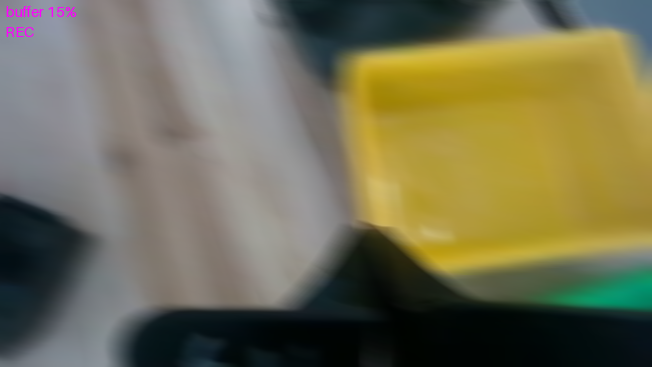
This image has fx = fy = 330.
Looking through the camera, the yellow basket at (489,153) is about 219mm away.
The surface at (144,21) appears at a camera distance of 315mm.
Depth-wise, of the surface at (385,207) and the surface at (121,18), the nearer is the surface at (385,207).
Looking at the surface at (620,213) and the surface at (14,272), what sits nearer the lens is the surface at (620,213).
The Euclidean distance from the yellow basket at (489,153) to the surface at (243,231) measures 195mm.
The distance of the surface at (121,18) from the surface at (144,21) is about 23mm.
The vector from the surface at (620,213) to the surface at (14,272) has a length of 422mm.
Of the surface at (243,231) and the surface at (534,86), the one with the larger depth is the surface at (243,231).
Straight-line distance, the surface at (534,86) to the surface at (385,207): 121mm.
